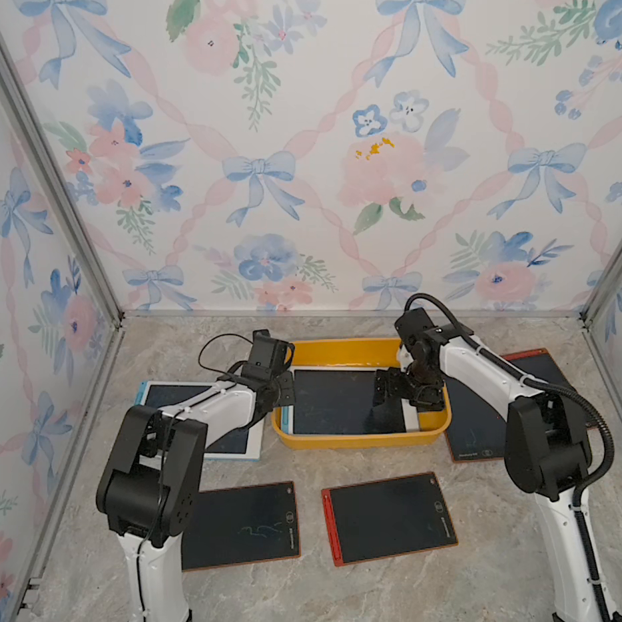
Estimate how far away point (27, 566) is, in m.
0.900
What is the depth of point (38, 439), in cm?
94.3
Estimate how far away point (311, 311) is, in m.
1.256
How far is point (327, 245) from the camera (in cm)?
111.5
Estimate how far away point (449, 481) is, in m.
0.956
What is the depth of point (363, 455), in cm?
98.7
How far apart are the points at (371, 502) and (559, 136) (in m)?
0.767
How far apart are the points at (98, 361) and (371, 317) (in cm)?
67.0
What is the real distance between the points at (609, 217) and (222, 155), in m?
0.811
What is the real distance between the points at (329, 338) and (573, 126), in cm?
64.0
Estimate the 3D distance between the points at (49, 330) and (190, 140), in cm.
46.4
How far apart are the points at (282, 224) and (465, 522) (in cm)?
70.2
